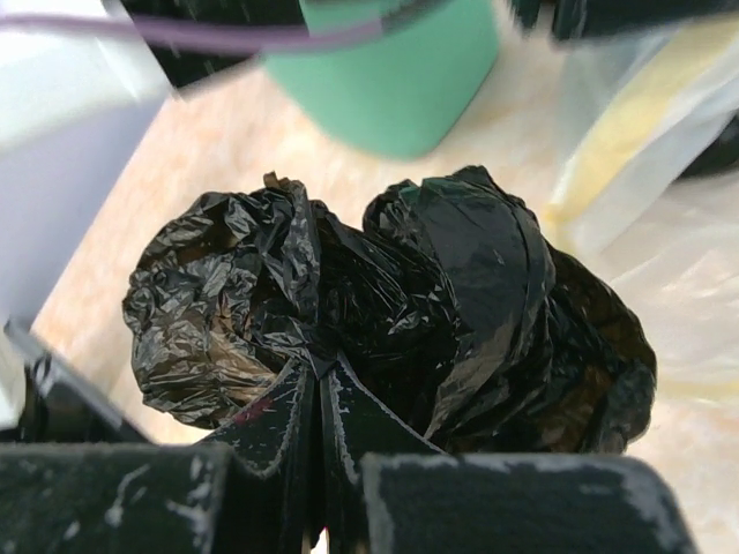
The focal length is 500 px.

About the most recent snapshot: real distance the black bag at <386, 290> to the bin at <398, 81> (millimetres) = 341
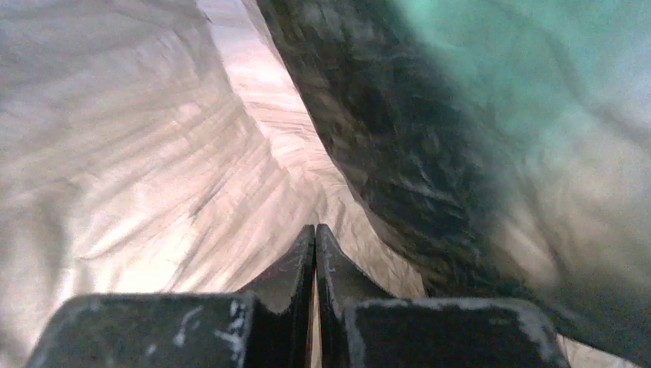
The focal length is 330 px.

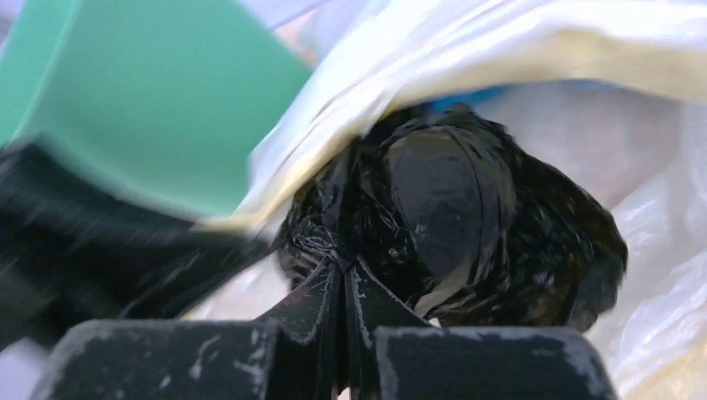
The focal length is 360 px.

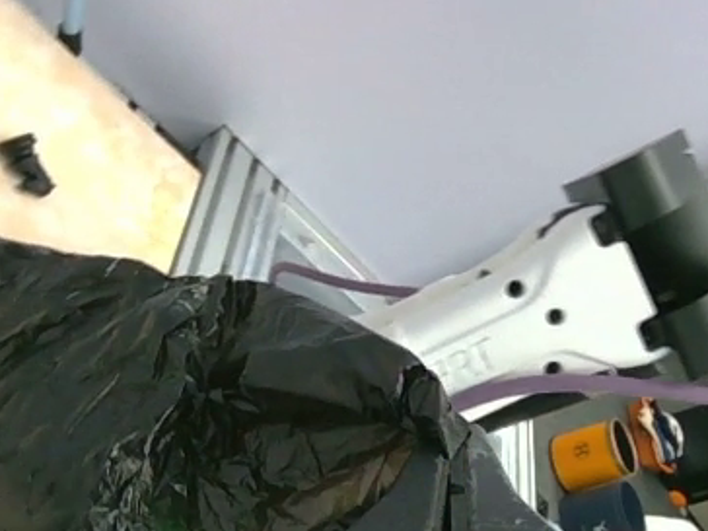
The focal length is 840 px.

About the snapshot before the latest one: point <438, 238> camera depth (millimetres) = 131
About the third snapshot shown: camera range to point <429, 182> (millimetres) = 139
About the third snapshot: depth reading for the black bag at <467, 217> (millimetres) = 134
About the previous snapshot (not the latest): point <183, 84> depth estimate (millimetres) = 252
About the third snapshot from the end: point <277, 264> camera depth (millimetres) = 98
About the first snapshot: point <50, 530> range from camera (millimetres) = 29
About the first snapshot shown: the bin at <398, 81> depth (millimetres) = 431
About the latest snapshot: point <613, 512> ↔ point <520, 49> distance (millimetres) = 2498
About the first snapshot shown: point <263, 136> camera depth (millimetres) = 645
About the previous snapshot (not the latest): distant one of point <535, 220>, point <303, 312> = point <535, 220>
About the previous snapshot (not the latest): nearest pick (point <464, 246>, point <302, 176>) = point <464, 246>
